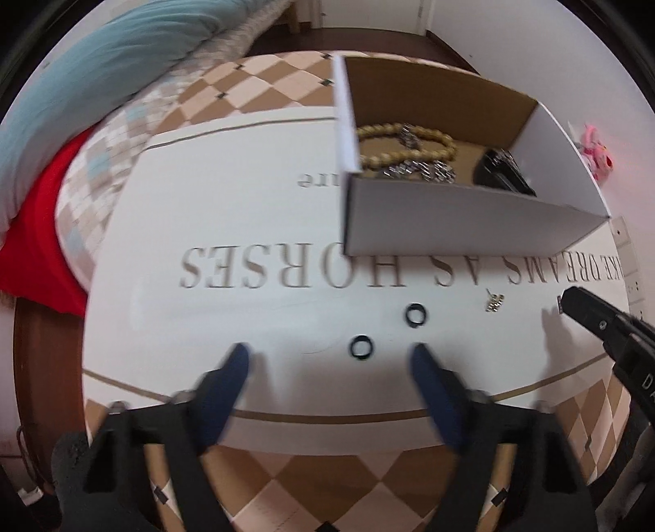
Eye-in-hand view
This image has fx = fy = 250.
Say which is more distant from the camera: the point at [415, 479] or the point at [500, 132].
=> The point at [500, 132]
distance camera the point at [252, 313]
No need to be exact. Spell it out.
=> Fourteen centimetres
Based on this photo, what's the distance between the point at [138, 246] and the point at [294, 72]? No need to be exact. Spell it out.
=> Twenty-six centimetres
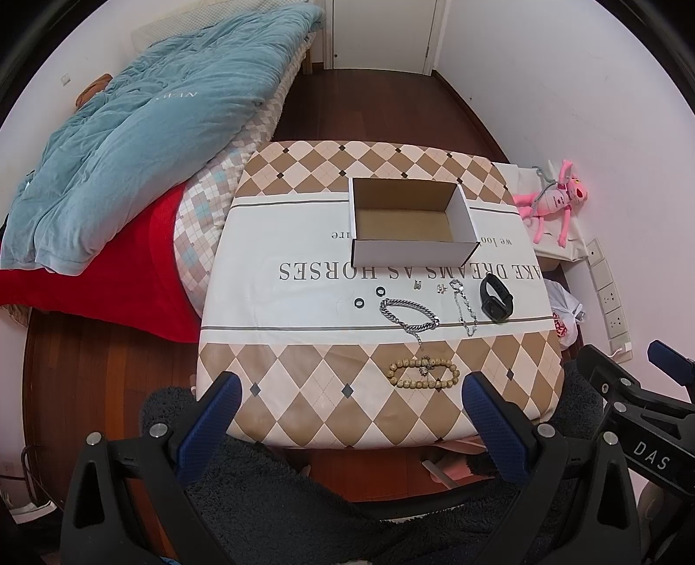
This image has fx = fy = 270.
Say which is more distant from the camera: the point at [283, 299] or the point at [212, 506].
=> The point at [283, 299]
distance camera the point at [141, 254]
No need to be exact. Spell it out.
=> Thirty-seven centimetres
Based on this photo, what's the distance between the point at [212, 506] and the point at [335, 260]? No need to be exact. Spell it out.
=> Thirty-eight centimetres
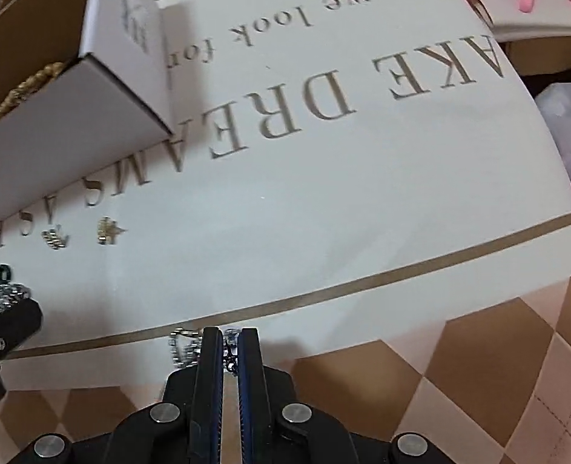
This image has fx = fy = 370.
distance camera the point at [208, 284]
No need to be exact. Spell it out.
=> Sixteen centimetres
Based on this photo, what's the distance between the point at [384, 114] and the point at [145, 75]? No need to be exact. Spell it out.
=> Eleven centimetres
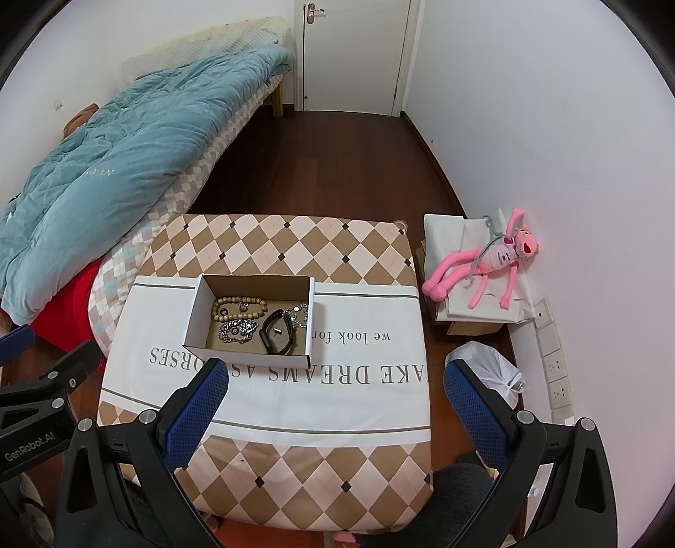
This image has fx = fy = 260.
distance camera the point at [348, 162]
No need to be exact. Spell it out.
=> One hundred forty-six centimetres
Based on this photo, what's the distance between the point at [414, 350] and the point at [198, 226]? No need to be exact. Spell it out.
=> Fifty-one centimetres
